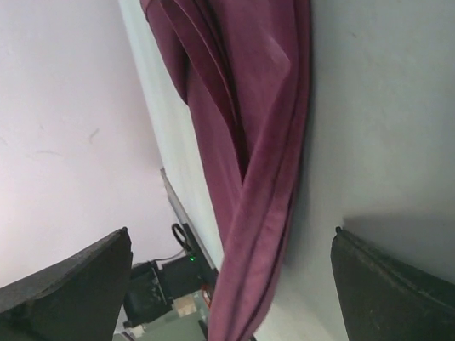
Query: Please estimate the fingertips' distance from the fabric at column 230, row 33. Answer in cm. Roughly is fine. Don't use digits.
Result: nine centimetres
